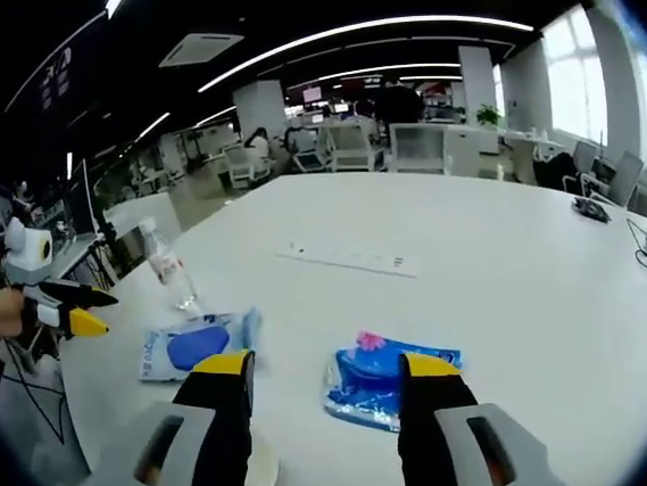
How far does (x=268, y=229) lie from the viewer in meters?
0.620

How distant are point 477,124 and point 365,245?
3311 millimetres

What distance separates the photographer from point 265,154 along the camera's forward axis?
320.0 cm

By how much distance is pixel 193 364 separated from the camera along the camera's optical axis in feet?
0.854

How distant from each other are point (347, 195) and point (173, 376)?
2.157 ft

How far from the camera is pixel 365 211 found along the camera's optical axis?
0.611 m

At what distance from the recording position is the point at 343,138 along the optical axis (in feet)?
7.862

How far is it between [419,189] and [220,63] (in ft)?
16.310

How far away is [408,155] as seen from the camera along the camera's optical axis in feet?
5.589

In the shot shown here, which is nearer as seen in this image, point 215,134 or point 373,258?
point 373,258

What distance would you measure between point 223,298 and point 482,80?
587.1cm

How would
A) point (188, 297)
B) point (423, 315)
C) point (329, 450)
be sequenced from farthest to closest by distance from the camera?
point (188, 297), point (423, 315), point (329, 450)

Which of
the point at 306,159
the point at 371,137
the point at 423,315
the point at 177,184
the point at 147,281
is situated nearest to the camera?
the point at 423,315

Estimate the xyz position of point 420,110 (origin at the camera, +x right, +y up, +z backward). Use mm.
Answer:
(989, 1360, -2052)

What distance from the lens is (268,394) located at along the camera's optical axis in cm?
23.1

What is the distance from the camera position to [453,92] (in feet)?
13.360

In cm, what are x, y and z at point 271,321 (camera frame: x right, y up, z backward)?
(-7.7, -11.6, -33.6)

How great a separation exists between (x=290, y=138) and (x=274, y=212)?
275.5cm

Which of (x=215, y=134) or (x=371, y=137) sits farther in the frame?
(x=215, y=134)

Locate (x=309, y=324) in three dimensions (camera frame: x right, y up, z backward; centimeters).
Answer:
(-1.9, -11.4, -32.0)

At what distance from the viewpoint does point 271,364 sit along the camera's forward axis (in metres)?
0.268

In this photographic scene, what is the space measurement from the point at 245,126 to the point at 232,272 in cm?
536.9

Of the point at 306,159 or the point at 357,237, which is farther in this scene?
the point at 306,159
